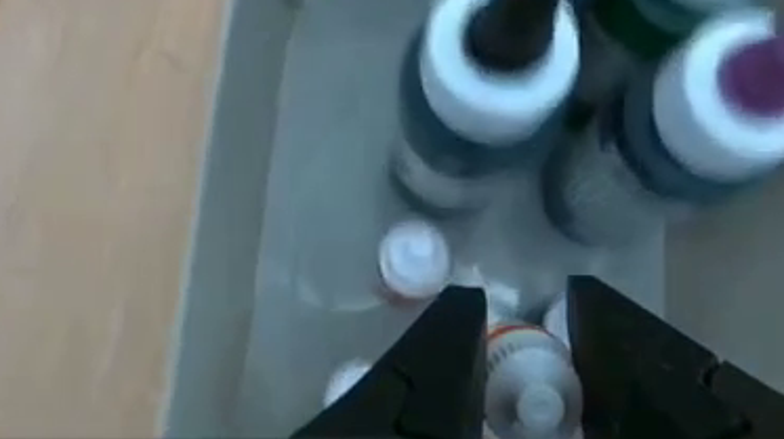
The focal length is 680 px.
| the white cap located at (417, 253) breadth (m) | 0.02 |
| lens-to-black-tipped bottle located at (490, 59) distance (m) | 0.11 |
